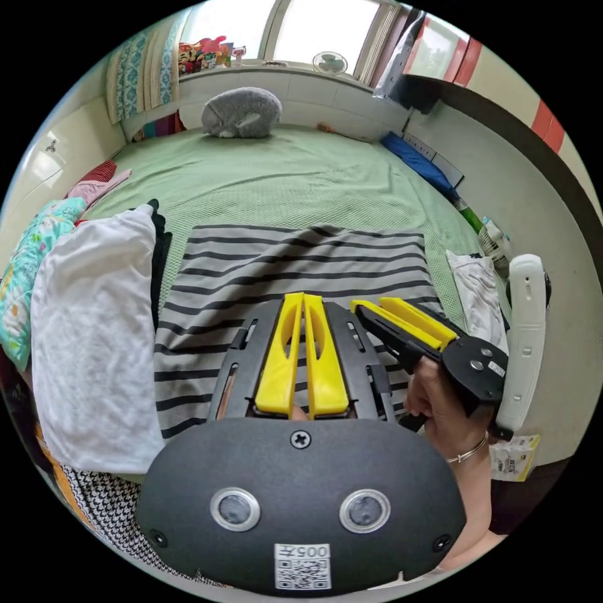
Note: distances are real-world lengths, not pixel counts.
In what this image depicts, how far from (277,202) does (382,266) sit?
13.36 inches

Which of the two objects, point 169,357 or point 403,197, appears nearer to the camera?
point 169,357

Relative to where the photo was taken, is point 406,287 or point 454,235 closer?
point 406,287

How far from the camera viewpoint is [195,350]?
25.4cm

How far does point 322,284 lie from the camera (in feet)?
1.144

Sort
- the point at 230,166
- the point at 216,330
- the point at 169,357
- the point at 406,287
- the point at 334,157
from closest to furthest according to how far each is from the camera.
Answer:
1. the point at 169,357
2. the point at 216,330
3. the point at 406,287
4. the point at 230,166
5. the point at 334,157

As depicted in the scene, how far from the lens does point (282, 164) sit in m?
0.598

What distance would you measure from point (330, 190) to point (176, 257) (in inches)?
20.22

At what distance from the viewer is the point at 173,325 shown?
0.783 feet

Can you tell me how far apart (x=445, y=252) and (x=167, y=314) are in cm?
82.8

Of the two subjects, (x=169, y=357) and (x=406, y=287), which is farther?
(x=406, y=287)

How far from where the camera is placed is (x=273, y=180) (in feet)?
1.679

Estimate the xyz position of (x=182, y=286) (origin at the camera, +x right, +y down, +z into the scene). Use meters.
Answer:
(-0.229, -0.036, 0.285)

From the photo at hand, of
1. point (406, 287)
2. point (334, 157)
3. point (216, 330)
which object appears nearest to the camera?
point (216, 330)

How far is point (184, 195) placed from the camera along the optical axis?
414mm

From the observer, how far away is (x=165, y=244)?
1.031ft

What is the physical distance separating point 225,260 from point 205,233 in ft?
0.293

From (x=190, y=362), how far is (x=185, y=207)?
0.429m

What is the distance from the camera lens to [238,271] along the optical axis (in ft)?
1.006

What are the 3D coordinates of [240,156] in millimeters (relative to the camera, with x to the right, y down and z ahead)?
(-284, -676, 594)

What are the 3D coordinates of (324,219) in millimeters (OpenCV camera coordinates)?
(57, -239, 452)

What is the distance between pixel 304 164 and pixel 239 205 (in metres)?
0.434

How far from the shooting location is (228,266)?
329 mm
